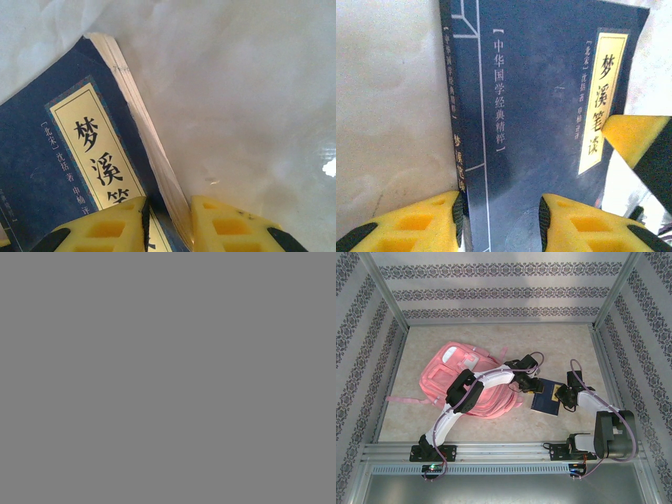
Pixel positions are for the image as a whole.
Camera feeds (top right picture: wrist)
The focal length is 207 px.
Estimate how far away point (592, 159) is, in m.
0.153
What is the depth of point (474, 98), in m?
0.076
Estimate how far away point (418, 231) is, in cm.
6.1
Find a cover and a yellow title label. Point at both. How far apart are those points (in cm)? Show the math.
Cover: at (535, 104), depth ~ 9.8 cm
Yellow title label: at (600, 100), depth ~ 13.5 cm
Offset across the image ~ 5.0 cm
Depth offset = 13.5 - 9.8 = 3.7 cm
Total distance = sqrt(offset across the image**2 + depth offset**2) = sqrt(5.0**2 + 3.7**2) = 6.2 cm
